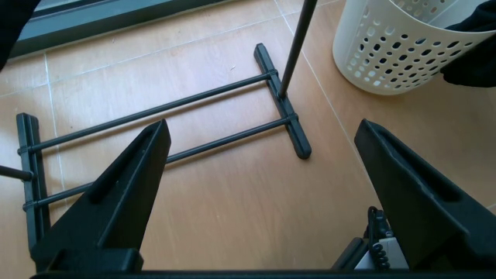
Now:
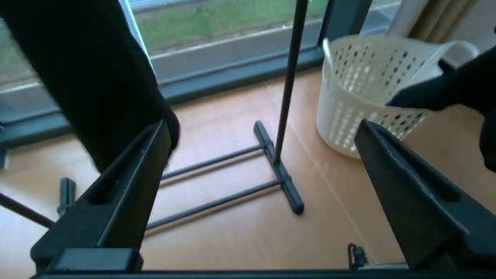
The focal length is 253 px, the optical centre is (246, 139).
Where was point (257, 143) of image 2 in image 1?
[259, 72]
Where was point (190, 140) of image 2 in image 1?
[174, 65]
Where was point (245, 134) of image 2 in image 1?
[243, 59]
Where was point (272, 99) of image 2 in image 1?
[278, 14]
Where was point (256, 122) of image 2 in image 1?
[258, 46]
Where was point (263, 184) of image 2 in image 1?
[264, 125]
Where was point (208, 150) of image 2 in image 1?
[198, 80]
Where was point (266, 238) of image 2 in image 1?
[266, 186]
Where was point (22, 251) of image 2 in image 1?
out of view
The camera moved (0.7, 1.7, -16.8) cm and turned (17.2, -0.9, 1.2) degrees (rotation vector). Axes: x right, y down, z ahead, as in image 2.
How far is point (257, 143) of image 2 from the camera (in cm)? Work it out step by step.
Match in image 1: (259, 72)
Lens distortion: small
Corrected for the turn = (259, 72) rotated by (-17.2, 0.9, -1.2) degrees = (262, 149)
Parallax in y = 149 - 143 = 6 px, too small to triangulate
Depth ~ 100.2 cm
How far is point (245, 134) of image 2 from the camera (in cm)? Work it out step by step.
Match in image 1: (243, 59)
Lens distortion: small
Corrected for the turn = (243, 59) rotated by (-17.2, 0.9, -1.2) degrees = (246, 138)
Parallax in y = 138 - 134 = 4 px, too small to triangulate
Depth ~ 103.2 cm
